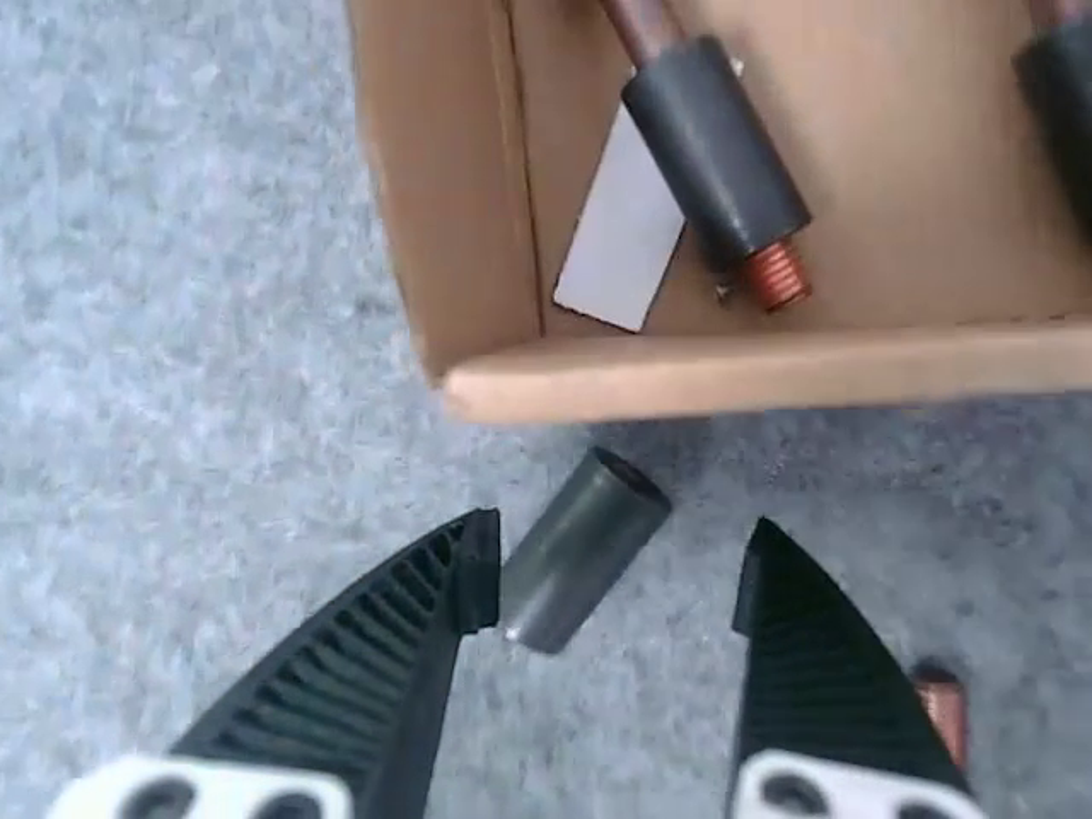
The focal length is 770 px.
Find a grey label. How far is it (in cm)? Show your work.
Pixel: (621, 231)
Edges: (586, 204), (679, 237)
Size in the image = √((679 - 586)² + (237 - 204)²) = 99 px
True size ≈ 1.8 cm
Distance from the camera = focal length × true size / size in the image = 770 × 1.8 / 99 = 14.0 cm
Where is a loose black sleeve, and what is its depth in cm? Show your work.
Pixel: (582, 528)
Edges: (534, 525), (614, 584)
Size in the image = √((614 - 534)² + (584 - 525)²) = 99 px
True size ≈ 1.7 cm
Distance from the camera = focal length × true size / size in the image = 770 × 1.7 / 99 = 13.2 cm
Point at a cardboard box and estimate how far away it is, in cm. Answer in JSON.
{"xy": [768, 371], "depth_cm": 7.5}
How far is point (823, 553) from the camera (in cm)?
14.1
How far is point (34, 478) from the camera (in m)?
0.16
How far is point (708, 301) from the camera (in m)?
0.14
